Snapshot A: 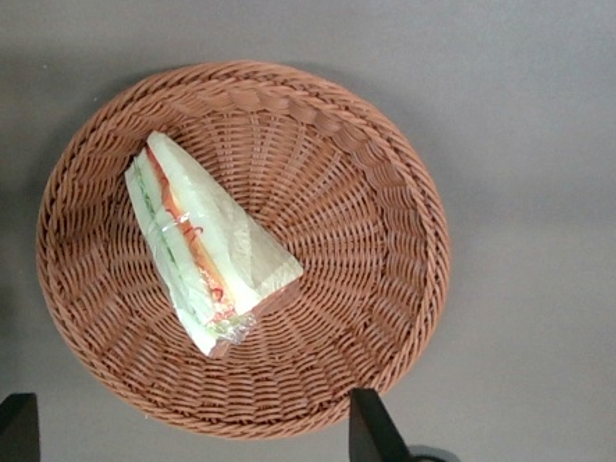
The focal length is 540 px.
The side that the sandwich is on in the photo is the left.
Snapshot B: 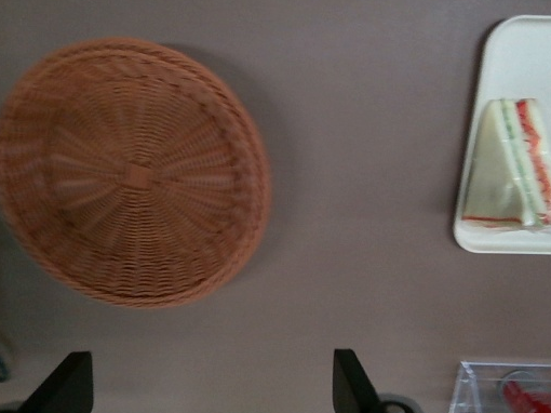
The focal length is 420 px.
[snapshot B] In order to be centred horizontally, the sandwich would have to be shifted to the left.
